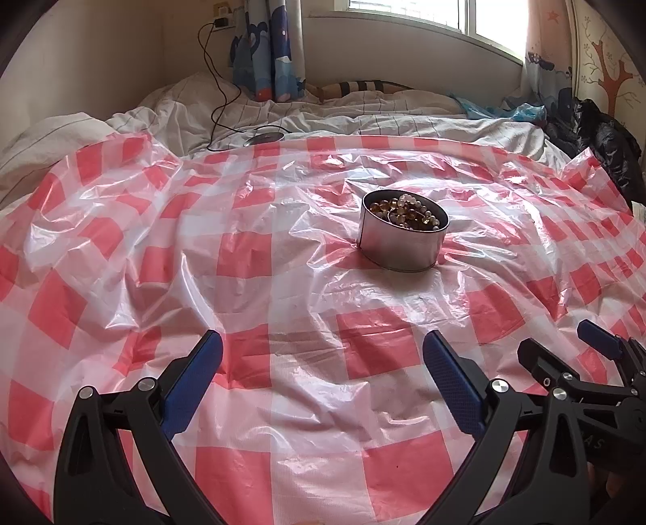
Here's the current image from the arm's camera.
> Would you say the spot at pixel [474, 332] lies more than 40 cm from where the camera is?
no
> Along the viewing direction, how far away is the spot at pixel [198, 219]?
roughly 27.3 cm
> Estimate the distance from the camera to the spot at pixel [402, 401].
roughly 14.9 cm
